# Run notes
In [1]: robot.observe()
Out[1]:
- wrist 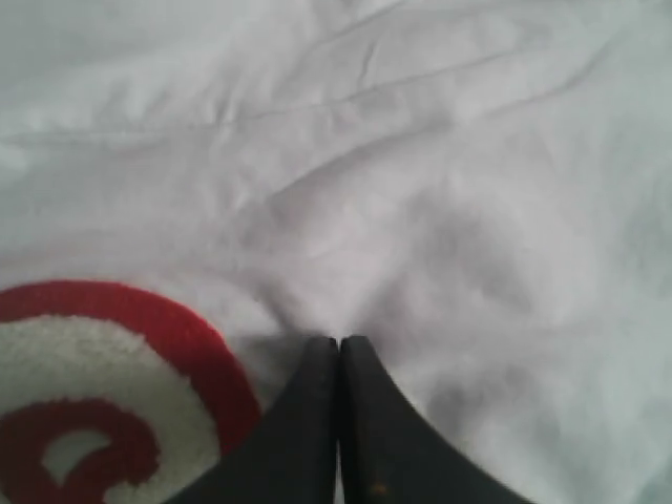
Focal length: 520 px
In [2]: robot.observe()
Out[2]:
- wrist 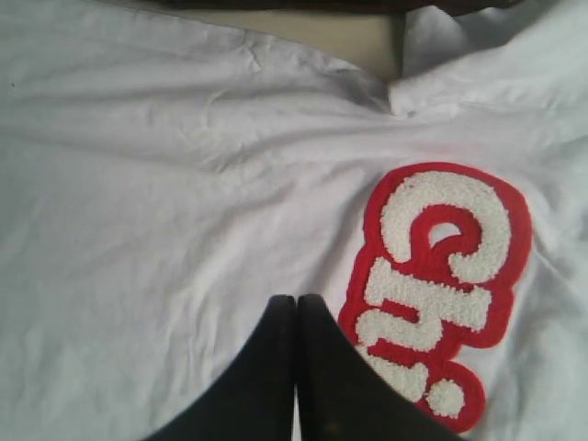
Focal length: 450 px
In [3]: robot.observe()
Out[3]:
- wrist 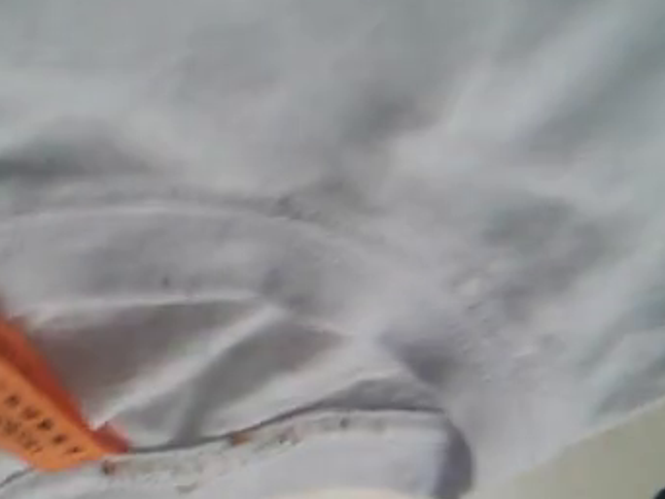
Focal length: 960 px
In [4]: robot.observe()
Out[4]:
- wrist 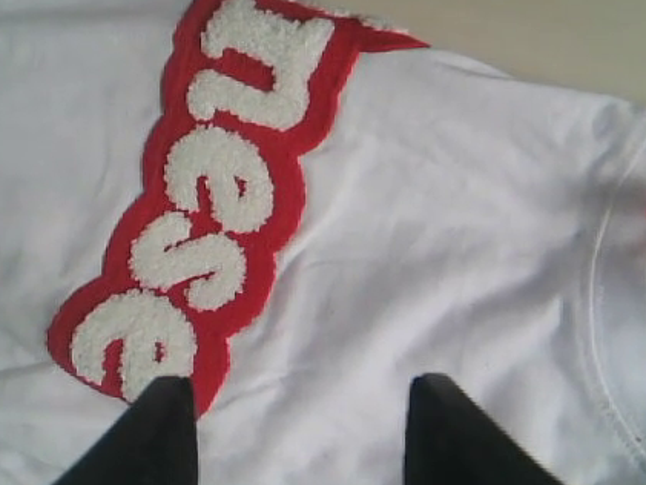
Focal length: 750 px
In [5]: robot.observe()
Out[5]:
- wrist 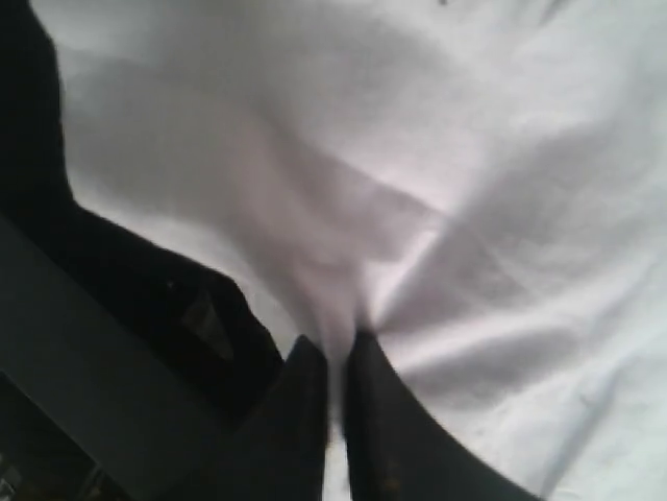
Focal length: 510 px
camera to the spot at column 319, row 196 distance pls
Approx. 11.4 cm
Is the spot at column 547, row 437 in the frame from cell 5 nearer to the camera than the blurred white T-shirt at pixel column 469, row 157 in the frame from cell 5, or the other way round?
The blurred white T-shirt at pixel column 469, row 157 in the frame from cell 5
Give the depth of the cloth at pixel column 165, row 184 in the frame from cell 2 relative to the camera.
Approx. 31.6 cm
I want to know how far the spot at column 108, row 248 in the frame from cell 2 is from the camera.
Approx. 32.4 cm
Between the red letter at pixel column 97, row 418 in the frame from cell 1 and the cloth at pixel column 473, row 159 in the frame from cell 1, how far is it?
Approx. 10.6 cm
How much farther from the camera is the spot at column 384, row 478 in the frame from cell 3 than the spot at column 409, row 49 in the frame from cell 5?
11.9 cm
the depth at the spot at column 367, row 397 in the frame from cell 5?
Approx. 8.8 cm
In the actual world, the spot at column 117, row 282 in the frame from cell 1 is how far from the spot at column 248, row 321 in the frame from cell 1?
Approx. 3.1 cm
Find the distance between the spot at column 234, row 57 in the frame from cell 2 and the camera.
Approx. 31.1 cm
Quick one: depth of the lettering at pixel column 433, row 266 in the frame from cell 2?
Approx. 26.7 cm
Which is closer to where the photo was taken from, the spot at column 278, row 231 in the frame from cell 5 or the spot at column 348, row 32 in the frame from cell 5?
The spot at column 348, row 32 in the frame from cell 5
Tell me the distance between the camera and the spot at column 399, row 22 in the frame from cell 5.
Approx. 9.4 cm
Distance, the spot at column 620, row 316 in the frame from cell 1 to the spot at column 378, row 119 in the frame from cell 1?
Approx. 7.8 cm
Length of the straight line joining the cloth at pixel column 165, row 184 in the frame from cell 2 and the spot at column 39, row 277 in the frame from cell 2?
Approx. 12.3 cm
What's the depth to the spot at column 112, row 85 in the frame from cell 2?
Approx. 33.8 cm
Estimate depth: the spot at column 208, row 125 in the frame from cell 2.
Approx. 30.8 cm
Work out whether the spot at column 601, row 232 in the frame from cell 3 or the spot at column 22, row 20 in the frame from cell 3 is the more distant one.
The spot at column 601, row 232 in the frame from cell 3
